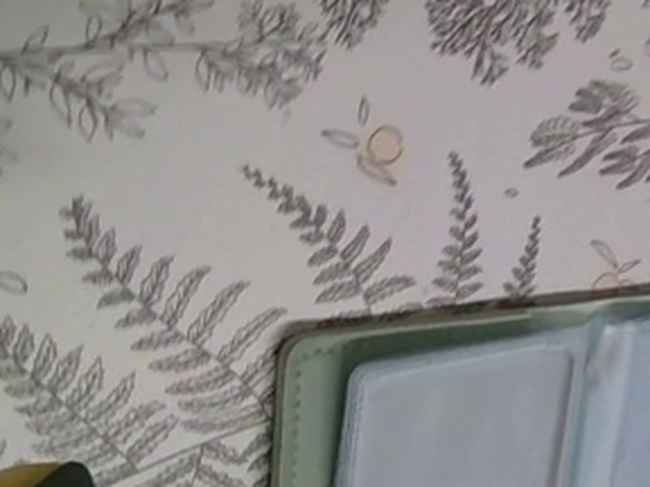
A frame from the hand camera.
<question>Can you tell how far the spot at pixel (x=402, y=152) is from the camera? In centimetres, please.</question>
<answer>Roughly 17.1 centimetres from the viewpoint.</answer>
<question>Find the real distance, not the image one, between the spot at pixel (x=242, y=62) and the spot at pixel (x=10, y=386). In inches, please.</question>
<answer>Just about 2.5 inches.</answer>
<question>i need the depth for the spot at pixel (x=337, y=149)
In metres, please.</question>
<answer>0.164 metres or so.</answer>
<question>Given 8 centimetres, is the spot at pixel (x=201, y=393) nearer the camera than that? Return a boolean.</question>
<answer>False</answer>
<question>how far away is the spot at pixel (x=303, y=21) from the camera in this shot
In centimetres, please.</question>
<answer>The camera is 15.4 centimetres from the spot at pixel (x=303, y=21).</answer>
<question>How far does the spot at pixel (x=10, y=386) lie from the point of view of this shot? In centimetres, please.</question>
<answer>The spot at pixel (x=10, y=386) sits about 15.2 centimetres away.</answer>
